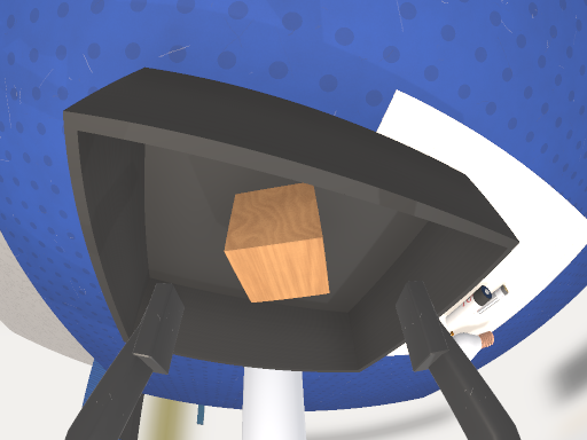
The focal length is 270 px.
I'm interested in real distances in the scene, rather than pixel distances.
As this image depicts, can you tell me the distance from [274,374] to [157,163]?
0.860 ft

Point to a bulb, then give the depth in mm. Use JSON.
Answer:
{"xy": [474, 343], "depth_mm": 326}

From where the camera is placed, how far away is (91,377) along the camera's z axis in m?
1.749

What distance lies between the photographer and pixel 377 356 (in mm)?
199

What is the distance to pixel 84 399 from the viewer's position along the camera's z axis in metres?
1.565

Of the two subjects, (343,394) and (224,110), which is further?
(343,394)

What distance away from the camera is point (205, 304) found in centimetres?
22.1

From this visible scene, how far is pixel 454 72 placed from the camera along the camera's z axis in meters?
0.117

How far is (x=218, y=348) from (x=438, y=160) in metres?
0.213

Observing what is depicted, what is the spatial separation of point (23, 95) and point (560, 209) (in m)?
0.479

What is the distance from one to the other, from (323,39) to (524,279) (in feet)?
1.264

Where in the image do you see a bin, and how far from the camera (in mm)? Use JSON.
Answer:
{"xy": [192, 198], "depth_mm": 164}

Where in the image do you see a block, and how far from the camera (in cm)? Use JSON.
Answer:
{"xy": [278, 243], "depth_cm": 12.6}

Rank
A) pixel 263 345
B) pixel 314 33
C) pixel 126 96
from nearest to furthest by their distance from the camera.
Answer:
pixel 126 96 < pixel 314 33 < pixel 263 345

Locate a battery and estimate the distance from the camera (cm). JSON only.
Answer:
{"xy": [468, 307], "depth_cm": 27.0}

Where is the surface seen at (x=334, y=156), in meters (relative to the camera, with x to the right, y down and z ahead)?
(0.014, -0.022, 0.093)

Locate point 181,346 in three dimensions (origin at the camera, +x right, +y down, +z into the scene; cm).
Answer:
(-8.8, 10.0, 18.5)

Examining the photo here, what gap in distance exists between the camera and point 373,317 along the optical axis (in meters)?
0.223

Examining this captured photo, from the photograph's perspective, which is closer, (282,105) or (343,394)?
(282,105)

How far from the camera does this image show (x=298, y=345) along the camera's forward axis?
0.222 m

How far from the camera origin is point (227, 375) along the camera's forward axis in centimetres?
42.1
